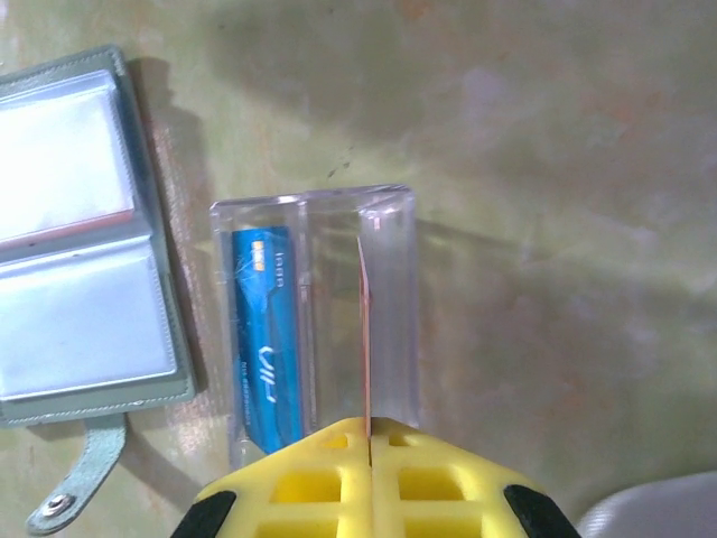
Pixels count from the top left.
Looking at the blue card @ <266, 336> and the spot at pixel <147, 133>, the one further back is the spot at pixel <147, 133>.
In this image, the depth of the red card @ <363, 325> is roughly 0.177 meters.
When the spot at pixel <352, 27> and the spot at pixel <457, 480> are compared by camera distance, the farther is the spot at pixel <352, 27>.
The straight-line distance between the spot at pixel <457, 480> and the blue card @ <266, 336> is 0.101 meters.
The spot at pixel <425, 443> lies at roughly 0.078 meters from the camera.
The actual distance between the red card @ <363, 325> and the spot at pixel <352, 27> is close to 0.122 meters.
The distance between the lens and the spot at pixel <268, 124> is 0.185 meters.
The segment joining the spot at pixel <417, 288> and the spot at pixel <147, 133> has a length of 0.137 meters.
